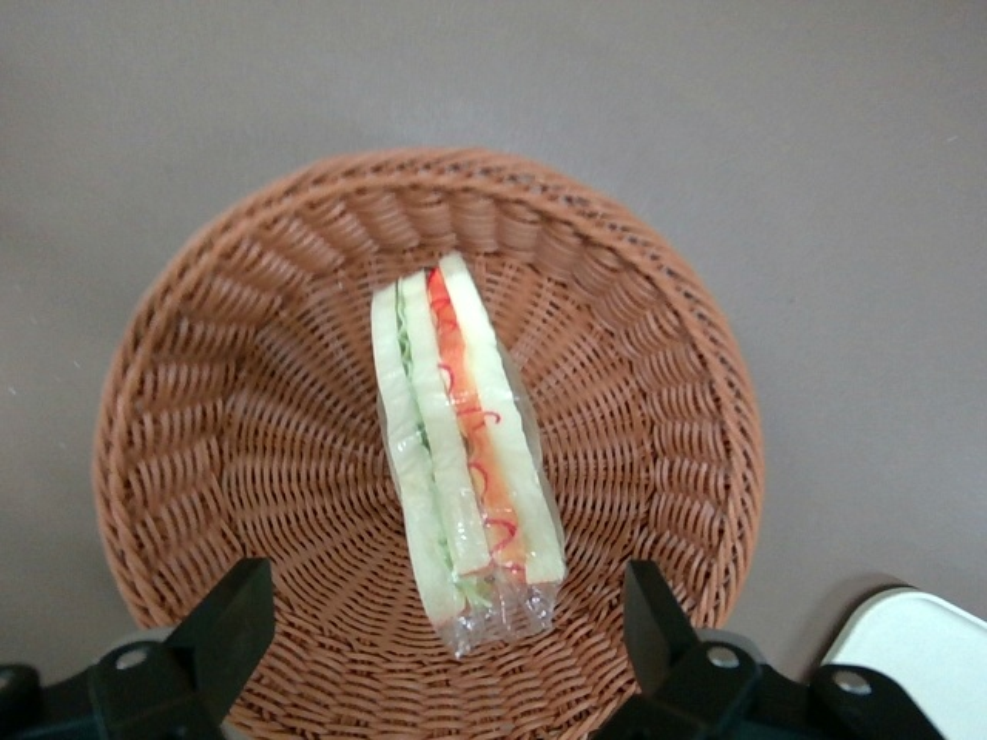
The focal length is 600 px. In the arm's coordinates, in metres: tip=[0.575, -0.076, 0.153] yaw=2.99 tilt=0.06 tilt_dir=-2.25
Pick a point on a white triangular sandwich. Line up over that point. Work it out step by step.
White triangular sandwich: pixel (460, 463)
Spot straight below the gripper: (457, 528)
Error right in the image ≈ 0.001 m
Error up in the image ≈ 0.017 m
Image right, in the arm's axes = (cos(yaw), sin(yaw)) = (cos(2.99), sin(2.99)) = (-0.989, 0.151)
Image up, in the arm's axes = (-sin(yaw), cos(yaw)) = (-0.151, -0.989)
Move = error right × image right + error up × image up = 0.001 × (-0.989, 0.151) + 0.017 × (-0.151, -0.989) = (-0.004, -0.017) m
New position = tip + move = (0.575, -0.076) + (-0.004, -0.017) = (0.571, -0.093) m
Length of the move = √((-0.004)² + (-0.017)²) = 0.017 m
Already lined up (within 0.02 m)? 0.017 < 0.02, so yes
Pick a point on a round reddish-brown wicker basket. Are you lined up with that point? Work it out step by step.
Round reddish-brown wicker basket: pixel (201, 417)
Spot straight below the gripper: (457, 528)
Error right in the image ≈ -0.126 m
Error up in the image ≈ 0.020 m
Image right, in the arm's axes = (cos(yaw), sin(yaw)) = (cos(2.99), sin(2.99)) = (-0.989, 0.151)
Image up, in the arm's axes = (-sin(yaw), cos(yaw)) = (-0.151, -0.989)
Move = error right × image right + error up × image up = -0.126 × (-0.989, 0.151) + 0.020 × (-0.151, -0.989) = (0.122, -0.039) m
New position = tip + move = (0.575, -0.076) + (0.122, -0.039) = (0.697, -0.115) m
Length of the move = √(0.122² + (-0.039)²) = 0.128 m
Lined up (within 0.02 m)? 0.128 ≥ 0.02, so no
